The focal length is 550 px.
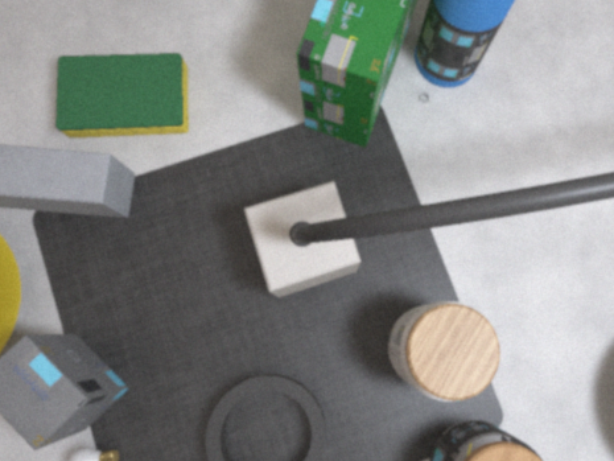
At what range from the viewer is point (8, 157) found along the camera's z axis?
49.2 centimetres

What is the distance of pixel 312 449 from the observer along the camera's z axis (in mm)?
475

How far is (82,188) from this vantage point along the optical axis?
48.5 centimetres

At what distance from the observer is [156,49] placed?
57.2 cm

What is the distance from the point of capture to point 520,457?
1.291 feet

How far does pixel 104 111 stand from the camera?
1.754ft

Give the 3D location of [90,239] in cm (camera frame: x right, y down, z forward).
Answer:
(-19.4, 0.8, 54.1)

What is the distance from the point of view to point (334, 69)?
0.40 meters

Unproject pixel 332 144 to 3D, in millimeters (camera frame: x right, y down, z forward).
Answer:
(27, -85, 546)

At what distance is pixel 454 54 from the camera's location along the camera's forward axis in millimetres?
485
